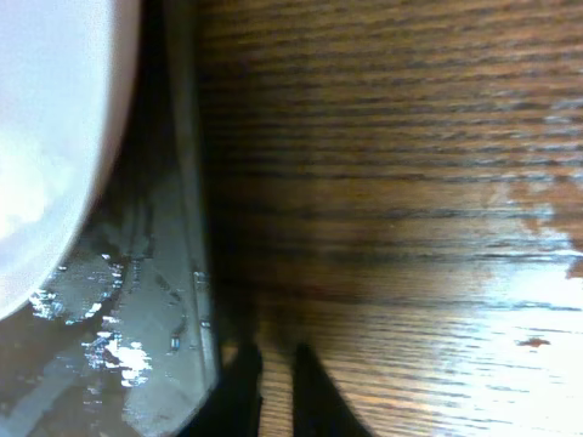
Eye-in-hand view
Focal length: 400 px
Please verify whether the lens is less than 50 mm from the surface at <490, 230>.
A. Yes
B. No

B. No

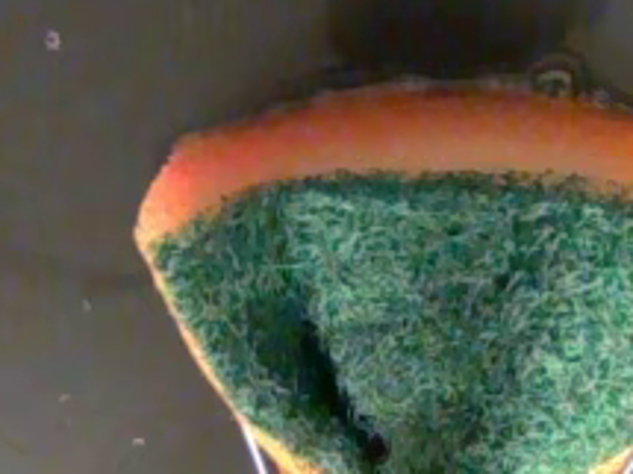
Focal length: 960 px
Please verify whether the lens is less than 110 mm from the surface at <425, 331>.
A. No
B. Yes

B. Yes

